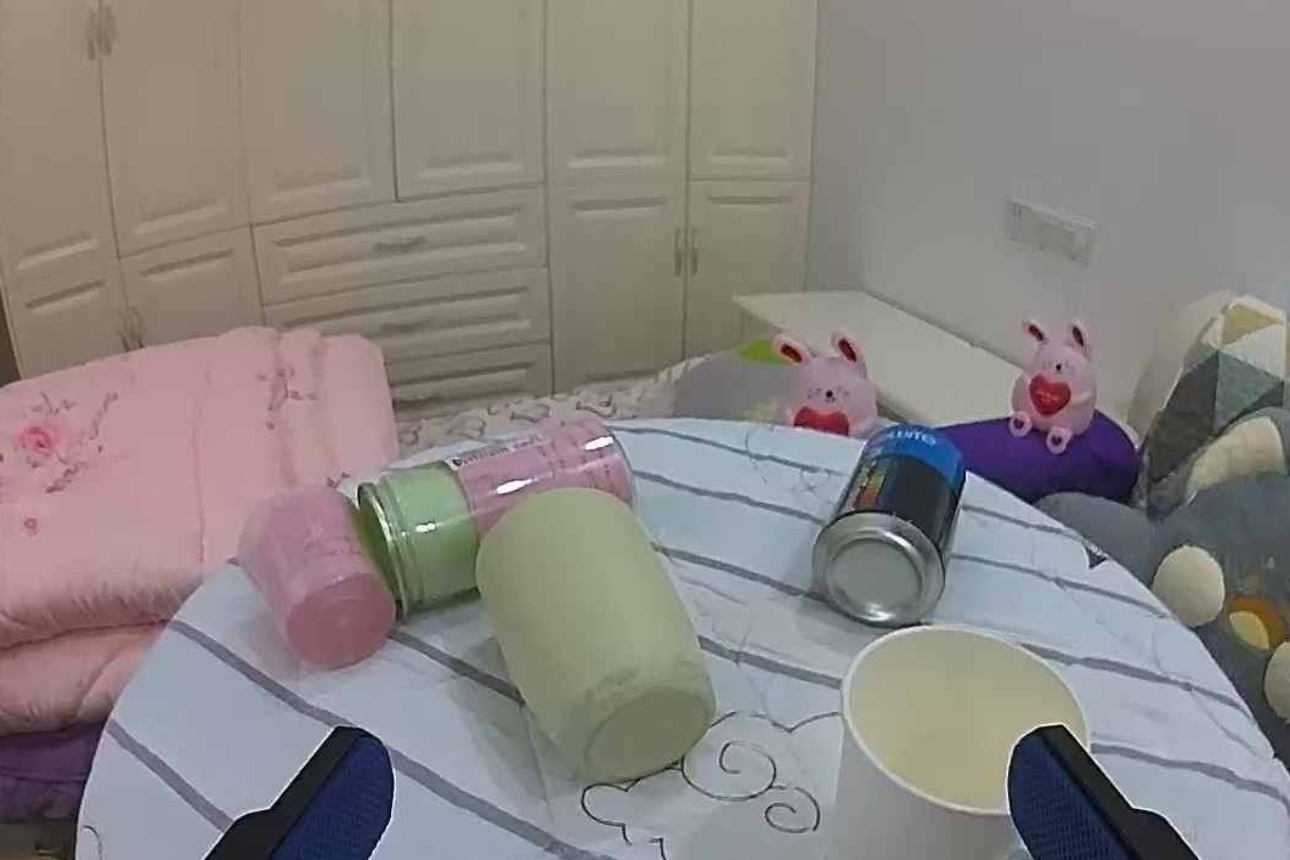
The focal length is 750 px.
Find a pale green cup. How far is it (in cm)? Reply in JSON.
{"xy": [587, 615], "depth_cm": 26.5}
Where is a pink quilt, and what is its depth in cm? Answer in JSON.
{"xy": [60, 499], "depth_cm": 70.4}
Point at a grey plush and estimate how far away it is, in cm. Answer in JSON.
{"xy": [1289, 543], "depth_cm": 60.9}
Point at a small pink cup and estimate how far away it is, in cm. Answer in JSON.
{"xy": [303, 559], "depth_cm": 29.7}
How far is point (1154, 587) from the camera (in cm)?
72.6
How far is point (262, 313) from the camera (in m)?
1.653
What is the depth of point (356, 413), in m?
1.126
